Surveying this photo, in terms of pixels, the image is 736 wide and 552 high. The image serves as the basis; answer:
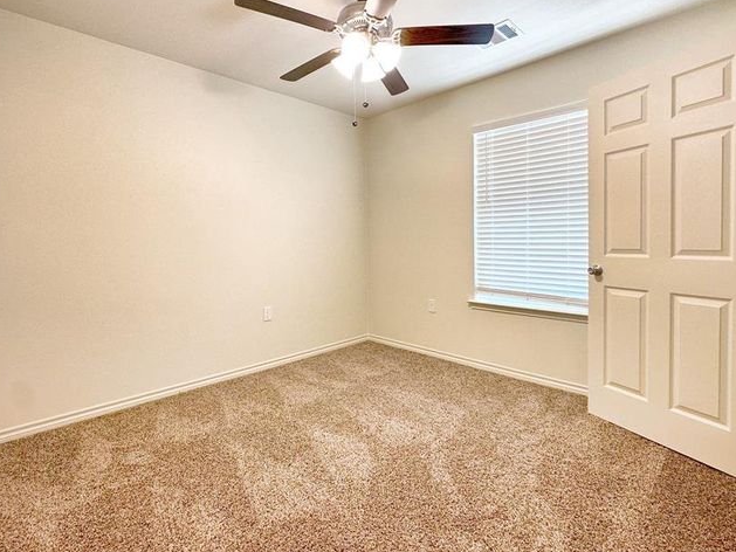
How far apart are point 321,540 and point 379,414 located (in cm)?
102

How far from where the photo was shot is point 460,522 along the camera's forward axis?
4.92ft

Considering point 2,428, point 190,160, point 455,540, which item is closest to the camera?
point 455,540

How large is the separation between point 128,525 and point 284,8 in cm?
213

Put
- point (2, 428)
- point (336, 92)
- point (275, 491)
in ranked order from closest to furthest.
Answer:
point (275, 491) → point (2, 428) → point (336, 92)

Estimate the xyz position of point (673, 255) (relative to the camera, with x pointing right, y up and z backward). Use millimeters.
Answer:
(1529, 110, -1902)

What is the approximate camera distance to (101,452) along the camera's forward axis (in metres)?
2.01

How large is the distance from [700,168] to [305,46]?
228 cm

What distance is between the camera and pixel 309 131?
3.41 metres

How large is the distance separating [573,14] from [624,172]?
0.94m

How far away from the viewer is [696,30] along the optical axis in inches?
79.2

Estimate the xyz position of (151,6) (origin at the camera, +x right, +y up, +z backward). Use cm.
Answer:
(-117, 146, -192)

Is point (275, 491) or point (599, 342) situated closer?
point (275, 491)

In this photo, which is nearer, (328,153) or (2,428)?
(2,428)

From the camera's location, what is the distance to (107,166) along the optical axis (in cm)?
233

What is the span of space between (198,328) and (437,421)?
182cm

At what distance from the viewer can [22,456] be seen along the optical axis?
1.96 metres

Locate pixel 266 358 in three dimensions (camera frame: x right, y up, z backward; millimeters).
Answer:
(-868, -687, -3240)

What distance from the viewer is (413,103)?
3438mm

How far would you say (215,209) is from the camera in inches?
112

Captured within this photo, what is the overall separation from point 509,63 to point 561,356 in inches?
84.3

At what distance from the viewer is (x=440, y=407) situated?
2.48m

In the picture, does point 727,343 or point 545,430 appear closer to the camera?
point 727,343
